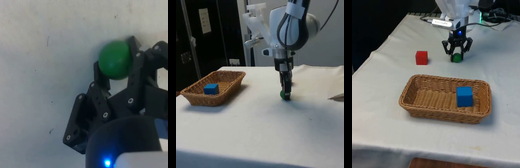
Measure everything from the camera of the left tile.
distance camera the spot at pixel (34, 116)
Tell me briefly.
From the viewpoint of this photo, the spot at pixel (34, 116) is 338 millimetres away.

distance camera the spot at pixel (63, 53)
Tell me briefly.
From the viewpoint of this photo, the spot at pixel (63, 53) is 261 millimetres away.

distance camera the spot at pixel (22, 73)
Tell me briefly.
From the viewpoint of this photo, the spot at pixel (22, 73) is 281 millimetres away.

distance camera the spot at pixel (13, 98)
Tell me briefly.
From the viewpoint of this photo, the spot at pixel (13, 98) is 312 millimetres away.

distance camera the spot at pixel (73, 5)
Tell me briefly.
From the viewpoint of this photo, the spot at pixel (73, 5) is 223 millimetres away.

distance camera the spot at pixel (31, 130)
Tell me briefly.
From the viewpoint of this photo, the spot at pixel (31, 130) is 362 millimetres away.

